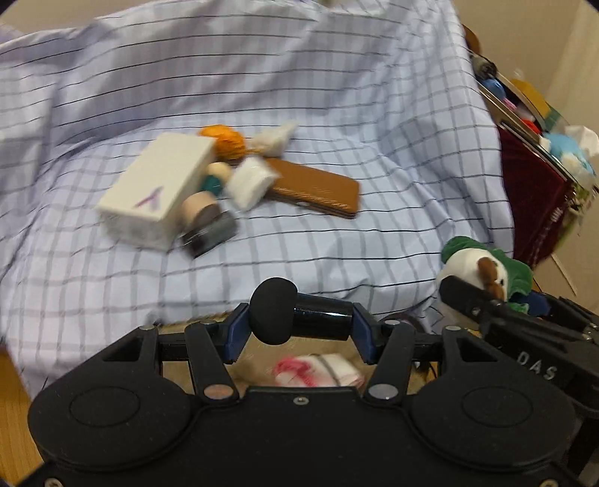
Question: What distance separates the point at (x=126, y=195) from the camera, in meters? Answer in JSON.
Answer: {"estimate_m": 0.268}

Question: Is the point at (x=241, y=103) less than 0.29 metres away from where the picture was taken? Answer in JSON.
Answer: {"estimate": false}

Question: Which would the camera see as farther away: the point at (x=293, y=251) or the point at (x=445, y=161)? Answer in JSON.
Answer: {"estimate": "point at (x=445, y=161)"}

Question: Could you figure out which of the point at (x=307, y=287) and the point at (x=459, y=308) is farther away? Answer in JSON.
Answer: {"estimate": "point at (x=307, y=287)"}

Question: Tell me how far it is between the point at (x=307, y=287) and the point at (x=293, y=251). Answer in meters. Answer in JSON.
Answer: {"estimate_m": 0.045}

Question: Report the depth value at the point at (x=409, y=271). Answer in meters. Answer in JSON.
Answer: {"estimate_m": 0.355}

Question: What is the direct line distance between the point at (x=409, y=271) and the point at (x=459, y=308), in meters? Answer in JSON.
Answer: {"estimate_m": 0.216}

